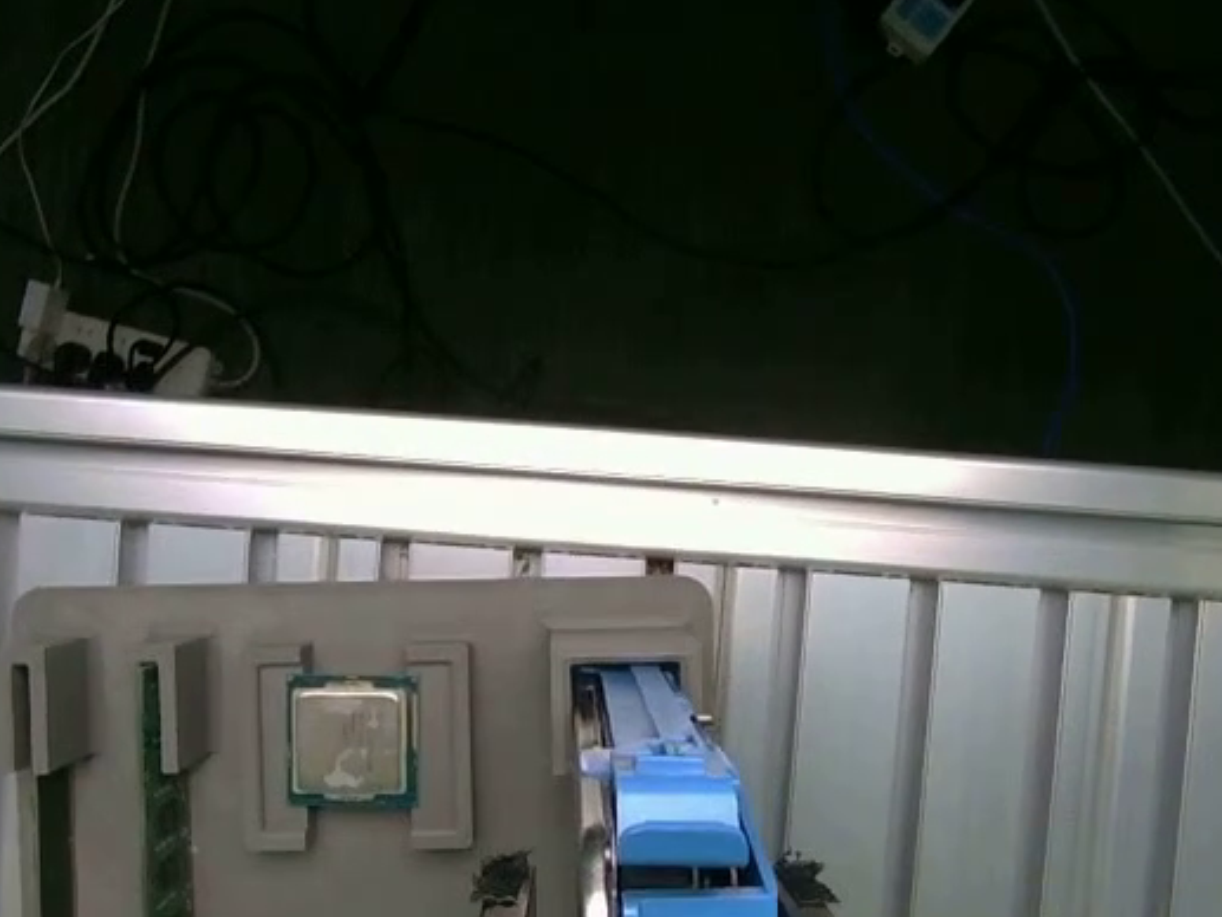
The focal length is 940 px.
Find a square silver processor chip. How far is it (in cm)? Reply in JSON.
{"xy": [351, 724], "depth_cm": 26.0}
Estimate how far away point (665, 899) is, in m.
0.127
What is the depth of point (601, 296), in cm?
110.1
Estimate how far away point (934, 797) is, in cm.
28.1
